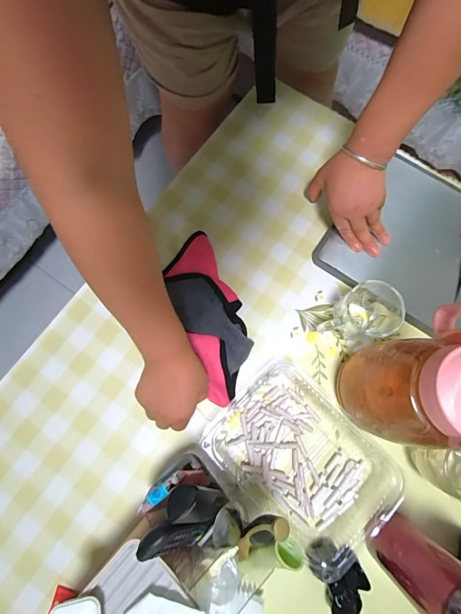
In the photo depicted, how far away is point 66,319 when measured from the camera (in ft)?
1.615

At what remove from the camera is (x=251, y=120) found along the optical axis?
0.585 metres

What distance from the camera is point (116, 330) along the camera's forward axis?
1.605 ft

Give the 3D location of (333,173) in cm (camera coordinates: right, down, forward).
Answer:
(14.5, -18.9, 46.1)

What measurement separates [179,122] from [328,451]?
614 millimetres

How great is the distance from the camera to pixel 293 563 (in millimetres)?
298

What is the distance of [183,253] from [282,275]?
0.159m

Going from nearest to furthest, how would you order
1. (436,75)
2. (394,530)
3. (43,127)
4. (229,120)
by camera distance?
(43,127) < (436,75) < (394,530) < (229,120)

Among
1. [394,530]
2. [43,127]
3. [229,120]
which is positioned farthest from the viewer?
[229,120]

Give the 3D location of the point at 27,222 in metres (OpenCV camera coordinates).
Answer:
(-0.530, -0.221, 0.850)

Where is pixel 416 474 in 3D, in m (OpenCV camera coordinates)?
(0.257, 0.232, 0.451)

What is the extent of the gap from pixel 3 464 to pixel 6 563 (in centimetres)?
12.2

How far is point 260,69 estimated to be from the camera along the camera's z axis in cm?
50.0

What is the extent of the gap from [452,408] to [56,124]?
37.3 centimetres

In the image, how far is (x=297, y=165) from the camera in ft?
1.823

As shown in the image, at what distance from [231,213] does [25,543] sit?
1.814 ft

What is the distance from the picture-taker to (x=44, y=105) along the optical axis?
21.4 cm

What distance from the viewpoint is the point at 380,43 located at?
2.377 ft

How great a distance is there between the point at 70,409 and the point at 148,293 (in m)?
0.250

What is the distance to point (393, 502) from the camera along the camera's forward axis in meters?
0.397

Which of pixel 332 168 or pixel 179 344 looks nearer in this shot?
pixel 179 344

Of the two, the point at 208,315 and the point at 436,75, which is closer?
the point at 436,75

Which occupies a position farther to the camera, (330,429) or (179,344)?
(330,429)
